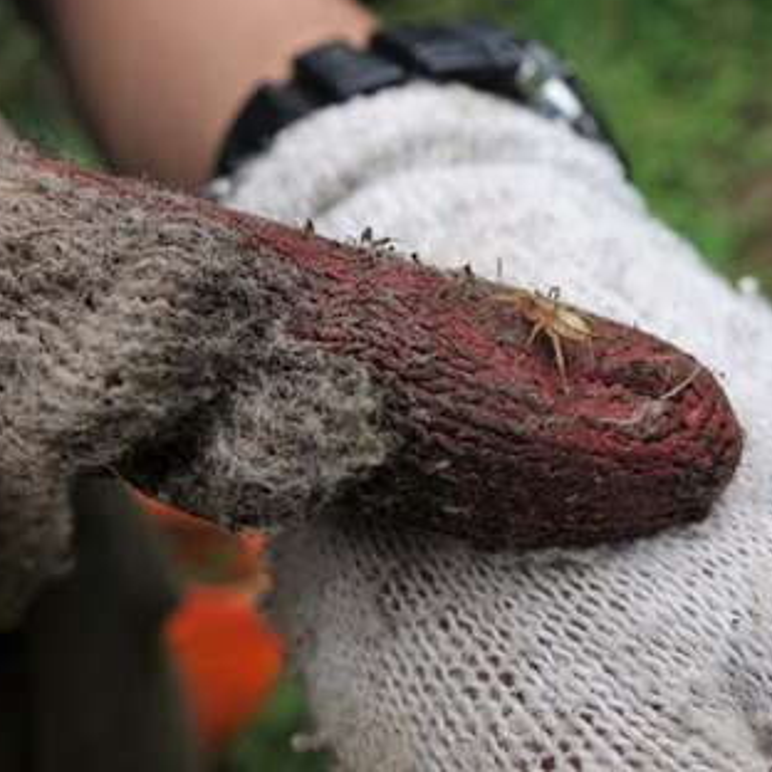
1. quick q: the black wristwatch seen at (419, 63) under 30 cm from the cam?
Nope
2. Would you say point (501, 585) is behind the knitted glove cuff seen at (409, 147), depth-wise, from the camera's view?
Nope
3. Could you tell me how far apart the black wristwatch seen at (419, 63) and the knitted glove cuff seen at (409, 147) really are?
Approximately 21 mm.
